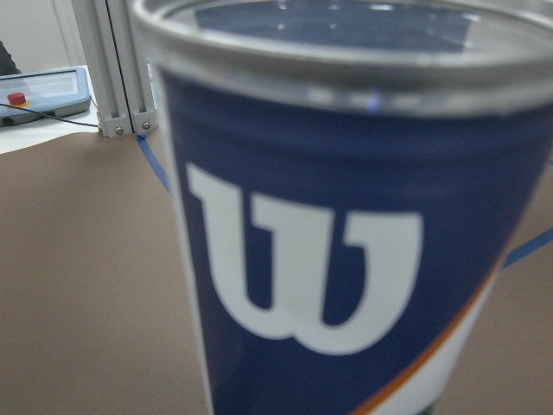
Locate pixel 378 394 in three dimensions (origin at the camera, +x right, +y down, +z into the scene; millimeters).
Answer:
(21, 38, 81)

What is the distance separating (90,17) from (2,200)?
0.672 ft

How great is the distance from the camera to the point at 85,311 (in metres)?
0.280

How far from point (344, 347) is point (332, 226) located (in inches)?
0.93

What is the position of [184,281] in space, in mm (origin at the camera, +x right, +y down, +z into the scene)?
(-70, 55, 304)

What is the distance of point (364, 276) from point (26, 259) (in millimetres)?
337

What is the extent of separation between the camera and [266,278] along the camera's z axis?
0.205ft

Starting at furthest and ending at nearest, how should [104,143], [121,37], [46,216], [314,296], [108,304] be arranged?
[104,143] → [121,37] → [46,216] → [108,304] → [314,296]

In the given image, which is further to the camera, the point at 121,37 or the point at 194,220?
the point at 121,37

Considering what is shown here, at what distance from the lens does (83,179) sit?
41.7cm

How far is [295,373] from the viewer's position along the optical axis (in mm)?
72

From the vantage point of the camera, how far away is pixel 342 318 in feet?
0.212

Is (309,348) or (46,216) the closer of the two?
(309,348)

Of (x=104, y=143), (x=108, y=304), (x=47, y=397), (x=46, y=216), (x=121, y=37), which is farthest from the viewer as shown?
(x=104, y=143)

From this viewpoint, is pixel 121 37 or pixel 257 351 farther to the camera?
pixel 121 37

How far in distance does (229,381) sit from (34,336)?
231 mm

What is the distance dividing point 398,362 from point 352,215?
3.9cm

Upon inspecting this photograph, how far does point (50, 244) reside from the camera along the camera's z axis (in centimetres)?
33.6

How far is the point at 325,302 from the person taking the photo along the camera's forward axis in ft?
0.204

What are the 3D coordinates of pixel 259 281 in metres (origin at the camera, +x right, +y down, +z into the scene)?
(-0.003, 0.011, 0.063)

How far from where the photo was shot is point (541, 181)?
1.393 ft

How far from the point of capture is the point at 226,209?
0.228 feet

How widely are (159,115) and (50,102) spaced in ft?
1.345
